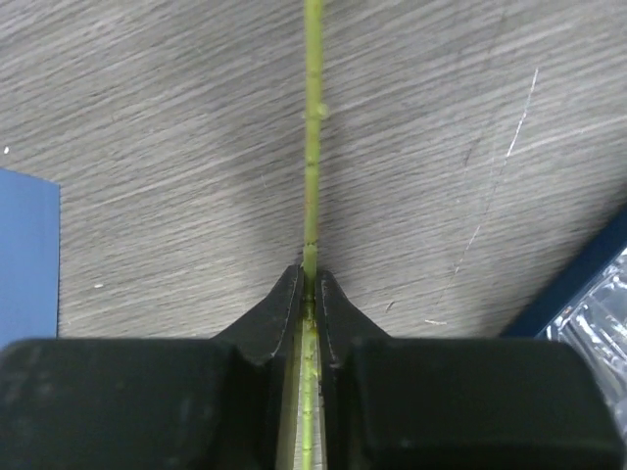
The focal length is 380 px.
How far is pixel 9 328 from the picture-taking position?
0.179 meters

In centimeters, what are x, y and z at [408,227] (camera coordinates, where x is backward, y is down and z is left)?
(-14.1, -0.3, -3.4)

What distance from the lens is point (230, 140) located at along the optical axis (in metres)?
0.139

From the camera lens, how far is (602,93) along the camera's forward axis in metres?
0.120

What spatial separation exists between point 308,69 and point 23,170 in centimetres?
12.1

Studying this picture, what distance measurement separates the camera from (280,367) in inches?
2.91

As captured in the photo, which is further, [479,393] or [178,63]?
[178,63]

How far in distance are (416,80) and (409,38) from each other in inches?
0.51

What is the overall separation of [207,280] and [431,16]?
4.94 inches

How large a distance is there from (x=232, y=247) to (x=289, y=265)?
24 millimetres

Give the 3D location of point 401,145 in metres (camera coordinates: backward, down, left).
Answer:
(-0.132, -0.031, -0.030)

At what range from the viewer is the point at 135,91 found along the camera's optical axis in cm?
13.7

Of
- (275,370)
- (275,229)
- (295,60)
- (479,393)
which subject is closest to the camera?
(479,393)

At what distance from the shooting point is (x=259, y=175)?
0.142 metres

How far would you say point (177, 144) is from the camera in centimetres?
14.1

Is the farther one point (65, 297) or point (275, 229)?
point (65, 297)

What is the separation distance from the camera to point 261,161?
0.458 ft

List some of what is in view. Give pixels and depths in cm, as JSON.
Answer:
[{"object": "thin green stem", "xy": [312, 117], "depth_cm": 13.2}]
